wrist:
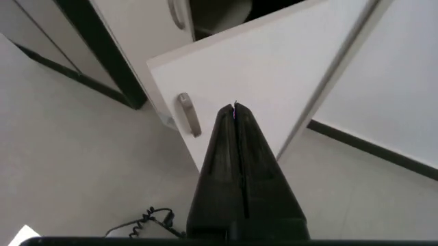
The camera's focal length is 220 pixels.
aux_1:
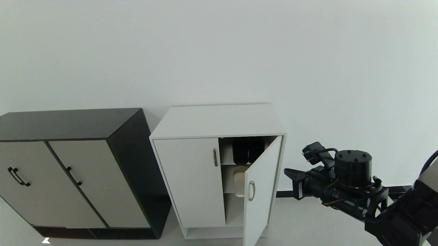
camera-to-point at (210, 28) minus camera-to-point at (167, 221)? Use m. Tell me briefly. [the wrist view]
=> Approximately -0.313 m.
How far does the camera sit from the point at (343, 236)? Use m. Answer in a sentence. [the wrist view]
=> The depth is 0.802 m.
